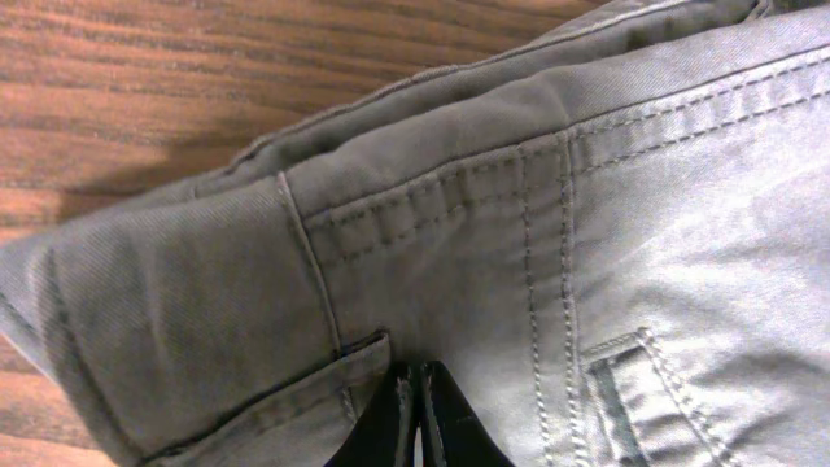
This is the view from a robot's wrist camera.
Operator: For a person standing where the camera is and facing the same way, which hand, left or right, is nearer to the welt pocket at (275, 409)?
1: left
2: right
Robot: 1
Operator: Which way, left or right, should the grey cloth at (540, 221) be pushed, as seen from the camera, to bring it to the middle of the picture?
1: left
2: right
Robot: 1
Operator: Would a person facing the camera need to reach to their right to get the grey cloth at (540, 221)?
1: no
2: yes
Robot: 1
